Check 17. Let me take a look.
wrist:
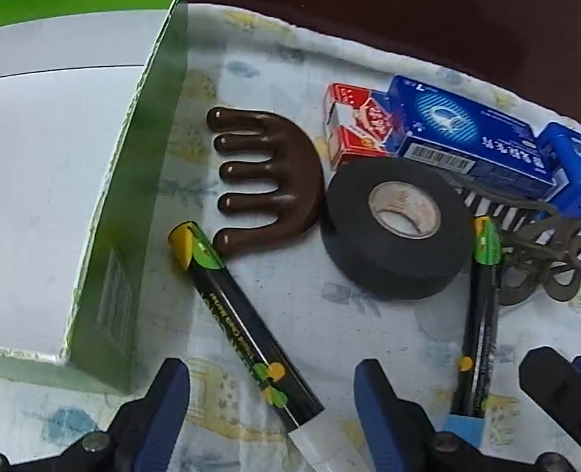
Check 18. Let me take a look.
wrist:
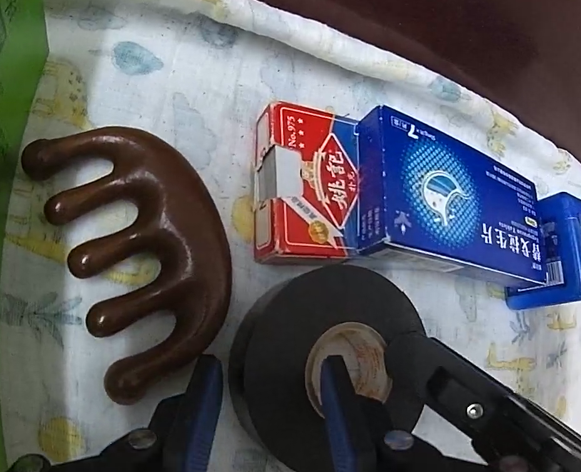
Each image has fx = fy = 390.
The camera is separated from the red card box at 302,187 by 13.2 cm.
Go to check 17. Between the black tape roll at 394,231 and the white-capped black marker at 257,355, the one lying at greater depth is the black tape roll.
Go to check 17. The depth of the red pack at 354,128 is 20.1 cm.
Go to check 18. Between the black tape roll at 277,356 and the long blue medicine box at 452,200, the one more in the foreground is the black tape roll.
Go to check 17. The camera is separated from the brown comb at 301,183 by 17.8 cm.
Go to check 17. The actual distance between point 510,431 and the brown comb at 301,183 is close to 16.1 cm.
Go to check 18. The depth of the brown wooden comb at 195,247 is 11.3 cm.
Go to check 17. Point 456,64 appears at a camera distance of 25.0 cm.
